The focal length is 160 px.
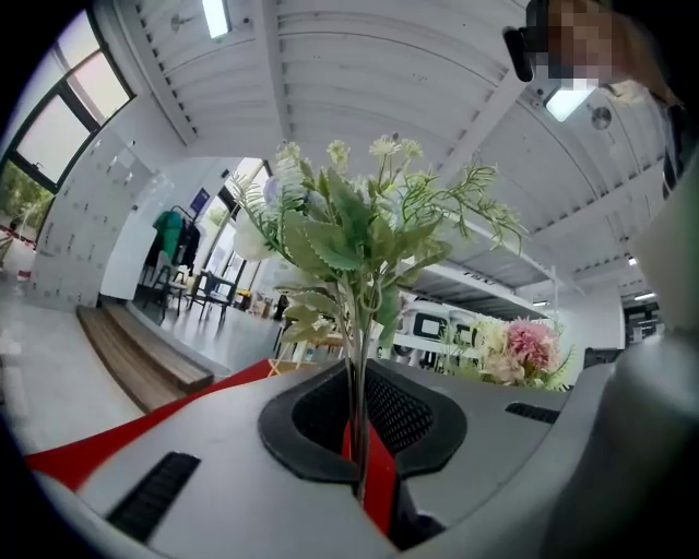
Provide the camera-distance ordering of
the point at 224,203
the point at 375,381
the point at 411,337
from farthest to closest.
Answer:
1. the point at 224,203
2. the point at 411,337
3. the point at 375,381

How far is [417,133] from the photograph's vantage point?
127.7 cm

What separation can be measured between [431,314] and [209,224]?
166.93 inches

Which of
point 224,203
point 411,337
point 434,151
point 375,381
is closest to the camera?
point 375,381

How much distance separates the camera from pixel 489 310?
4.337ft

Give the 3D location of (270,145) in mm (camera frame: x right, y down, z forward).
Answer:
(-1008, -1613, 1564)

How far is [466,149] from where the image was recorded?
45.84 inches

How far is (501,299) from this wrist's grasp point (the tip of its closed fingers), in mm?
1373

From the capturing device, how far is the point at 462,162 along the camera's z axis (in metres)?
1.27

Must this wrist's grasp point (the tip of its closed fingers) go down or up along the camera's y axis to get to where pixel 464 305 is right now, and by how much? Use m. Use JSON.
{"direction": "down", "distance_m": 0.215}

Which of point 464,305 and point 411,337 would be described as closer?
point 411,337

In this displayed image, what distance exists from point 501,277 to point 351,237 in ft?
7.18

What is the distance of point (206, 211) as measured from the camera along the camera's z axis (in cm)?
258.2

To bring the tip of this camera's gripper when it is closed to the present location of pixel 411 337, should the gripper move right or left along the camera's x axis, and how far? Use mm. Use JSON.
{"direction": "right", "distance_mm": 288}

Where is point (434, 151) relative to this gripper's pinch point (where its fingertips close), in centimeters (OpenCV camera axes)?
(85.6, -140.8, 128.8)

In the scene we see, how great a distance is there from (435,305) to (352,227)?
3.521 ft

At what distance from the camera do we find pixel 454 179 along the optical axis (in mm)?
1443

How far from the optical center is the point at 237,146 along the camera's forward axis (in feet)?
5.22

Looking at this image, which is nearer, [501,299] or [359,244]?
[359,244]

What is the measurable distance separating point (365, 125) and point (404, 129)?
15.80 inches

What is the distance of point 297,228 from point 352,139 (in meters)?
2.06

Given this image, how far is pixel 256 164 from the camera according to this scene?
3383mm

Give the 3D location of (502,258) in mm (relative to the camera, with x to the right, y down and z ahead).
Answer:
(1325, -174, 1158)

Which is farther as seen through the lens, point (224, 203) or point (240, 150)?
point (224, 203)

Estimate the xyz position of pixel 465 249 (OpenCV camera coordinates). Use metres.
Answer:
(0.991, -0.250, 1.277)

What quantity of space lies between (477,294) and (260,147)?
279.6 cm

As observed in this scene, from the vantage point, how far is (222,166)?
2354mm
